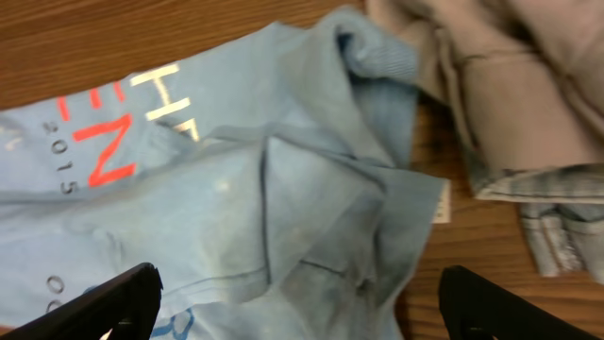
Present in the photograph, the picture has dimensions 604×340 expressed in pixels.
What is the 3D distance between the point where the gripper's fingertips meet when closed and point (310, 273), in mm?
79

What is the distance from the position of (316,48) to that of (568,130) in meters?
0.096

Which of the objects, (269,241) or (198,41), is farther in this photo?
(198,41)

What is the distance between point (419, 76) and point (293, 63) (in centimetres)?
7.9

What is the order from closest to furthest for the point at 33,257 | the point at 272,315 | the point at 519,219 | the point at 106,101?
the point at 519,219, the point at 272,315, the point at 106,101, the point at 33,257

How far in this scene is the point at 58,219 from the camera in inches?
9.43

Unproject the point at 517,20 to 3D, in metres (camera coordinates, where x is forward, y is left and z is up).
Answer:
(0.096, -0.069, 0.047)

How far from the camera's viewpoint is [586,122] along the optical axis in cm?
9.2

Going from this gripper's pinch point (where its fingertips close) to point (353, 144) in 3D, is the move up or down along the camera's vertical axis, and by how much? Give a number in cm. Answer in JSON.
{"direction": "up", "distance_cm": 4.7}

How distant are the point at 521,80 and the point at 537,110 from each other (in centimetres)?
1.1

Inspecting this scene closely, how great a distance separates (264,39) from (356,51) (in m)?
0.082

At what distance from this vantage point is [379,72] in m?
0.144

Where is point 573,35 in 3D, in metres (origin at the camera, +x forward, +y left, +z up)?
(0.084, -0.075, 0.037)

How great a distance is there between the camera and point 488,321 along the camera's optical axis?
2.83 inches

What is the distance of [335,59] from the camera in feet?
0.429

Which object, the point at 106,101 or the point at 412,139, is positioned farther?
the point at 106,101

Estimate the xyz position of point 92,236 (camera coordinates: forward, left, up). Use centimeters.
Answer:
(23.3, 15.9, -5.2)

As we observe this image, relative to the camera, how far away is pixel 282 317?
0.660 feet

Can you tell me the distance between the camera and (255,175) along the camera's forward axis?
17.9 centimetres

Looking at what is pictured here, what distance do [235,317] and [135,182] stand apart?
0.120 m

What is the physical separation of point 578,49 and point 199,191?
181mm

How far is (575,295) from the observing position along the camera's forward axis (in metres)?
0.165

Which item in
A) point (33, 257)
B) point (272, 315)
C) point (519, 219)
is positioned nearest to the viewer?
point (519, 219)

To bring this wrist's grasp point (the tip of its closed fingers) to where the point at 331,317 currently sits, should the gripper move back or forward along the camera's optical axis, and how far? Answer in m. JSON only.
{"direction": "forward", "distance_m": 0.065}

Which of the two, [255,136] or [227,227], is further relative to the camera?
[255,136]

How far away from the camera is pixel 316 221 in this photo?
172mm

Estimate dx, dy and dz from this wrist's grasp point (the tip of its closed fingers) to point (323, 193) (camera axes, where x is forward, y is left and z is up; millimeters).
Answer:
(78, -14, 21)
